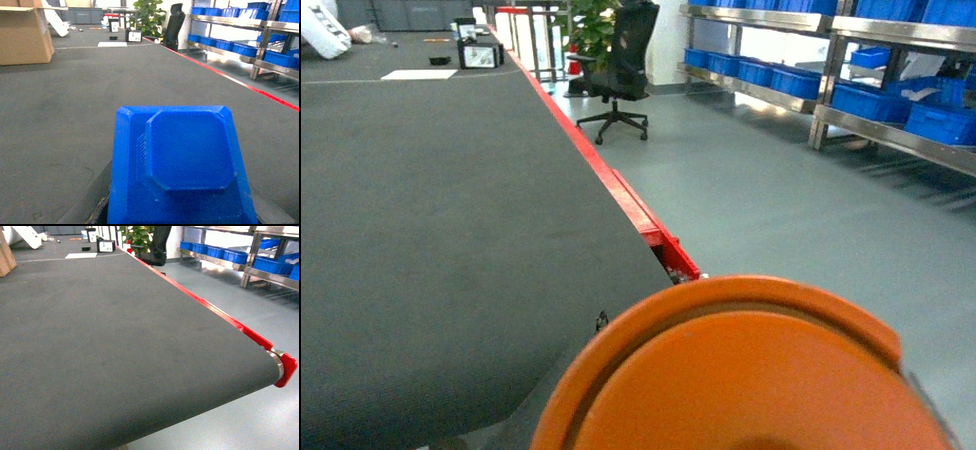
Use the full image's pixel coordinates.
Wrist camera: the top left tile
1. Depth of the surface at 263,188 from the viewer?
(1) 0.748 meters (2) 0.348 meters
2
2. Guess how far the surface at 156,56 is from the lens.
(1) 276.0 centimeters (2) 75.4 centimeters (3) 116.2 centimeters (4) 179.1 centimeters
3
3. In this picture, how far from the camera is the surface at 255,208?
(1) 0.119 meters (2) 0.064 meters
2
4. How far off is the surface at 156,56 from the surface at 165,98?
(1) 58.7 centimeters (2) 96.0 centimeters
1
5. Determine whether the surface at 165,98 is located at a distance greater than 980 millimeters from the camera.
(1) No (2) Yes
1
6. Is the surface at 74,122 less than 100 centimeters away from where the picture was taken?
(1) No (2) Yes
2
